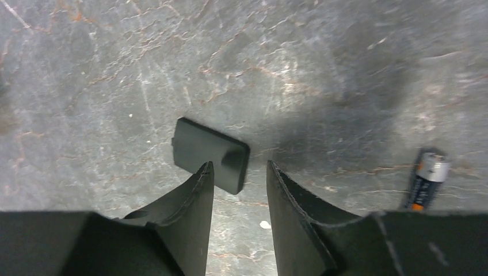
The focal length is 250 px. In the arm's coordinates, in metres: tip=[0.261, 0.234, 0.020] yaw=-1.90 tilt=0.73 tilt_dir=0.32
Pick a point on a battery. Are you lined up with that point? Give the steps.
Battery: pixel (434, 165)
Spot straight below the gripper: (246, 162)
Gap right in the image: about 0.094 m
Gap up in the image: about 0.017 m
Image right, in the arm's axes = (cos(yaw), sin(yaw)) = (cos(-1.90), sin(-1.90)) = (-0.323, -0.946)
Image up, in the arm's axes = (-sin(yaw), cos(yaw)) = (0.946, -0.323)
Move = gap right * image right + gap up * image up = 0.094 * (-0.323, -0.946) + 0.017 * (0.946, -0.323) = (-0.014, -0.094) m
Target = tip + move = (0.261, 0.234) + (-0.014, -0.094) = (0.247, 0.140) m
Distance to move = sqrt((-0.014)^2 + (-0.094)^2) = 0.095 m
Lined up (within 0.02 m)? 0.095 >= 0.02, so no
